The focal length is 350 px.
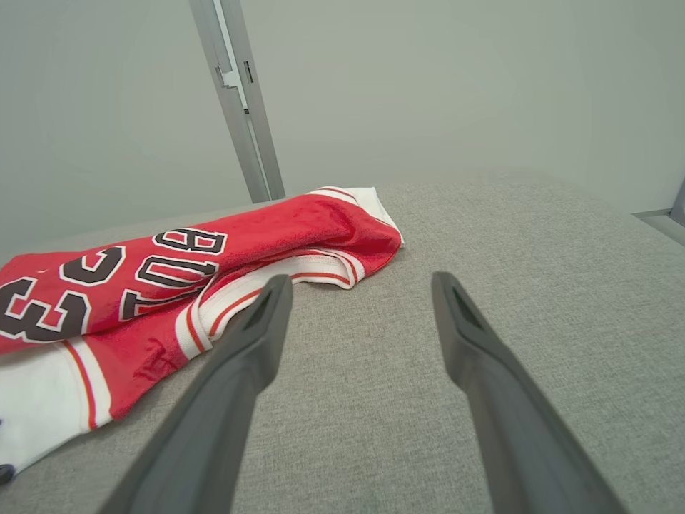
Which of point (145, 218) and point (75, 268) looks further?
point (145, 218)

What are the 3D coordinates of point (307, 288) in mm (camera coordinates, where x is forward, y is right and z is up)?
(282, -28, -25)

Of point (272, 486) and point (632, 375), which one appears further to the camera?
point (632, 375)

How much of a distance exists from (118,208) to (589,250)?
0.814 metres

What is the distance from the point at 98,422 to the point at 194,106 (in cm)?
59.4

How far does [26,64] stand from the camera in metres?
0.576

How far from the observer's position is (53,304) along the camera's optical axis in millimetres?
246

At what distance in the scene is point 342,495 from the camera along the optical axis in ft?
0.543

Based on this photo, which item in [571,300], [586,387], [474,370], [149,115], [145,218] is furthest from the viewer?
[145,218]

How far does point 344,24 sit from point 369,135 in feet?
0.647

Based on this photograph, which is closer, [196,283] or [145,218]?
[196,283]

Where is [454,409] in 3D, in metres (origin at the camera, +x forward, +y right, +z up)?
(0.191, 0.061, -0.083)

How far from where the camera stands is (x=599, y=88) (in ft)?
2.273

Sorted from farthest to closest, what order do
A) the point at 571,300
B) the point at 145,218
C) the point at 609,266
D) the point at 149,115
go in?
the point at 145,218
the point at 149,115
the point at 609,266
the point at 571,300

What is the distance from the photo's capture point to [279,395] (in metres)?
0.208

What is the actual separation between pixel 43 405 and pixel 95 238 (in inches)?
10.08

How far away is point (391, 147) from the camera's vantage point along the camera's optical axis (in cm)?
72.4

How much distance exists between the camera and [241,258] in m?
0.265

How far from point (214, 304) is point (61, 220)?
70.9cm

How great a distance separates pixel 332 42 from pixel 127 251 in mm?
527

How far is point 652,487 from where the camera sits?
0.152 meters

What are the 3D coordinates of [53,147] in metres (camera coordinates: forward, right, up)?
(0.654, -0.545, 0.207)

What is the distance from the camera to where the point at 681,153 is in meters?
0.783
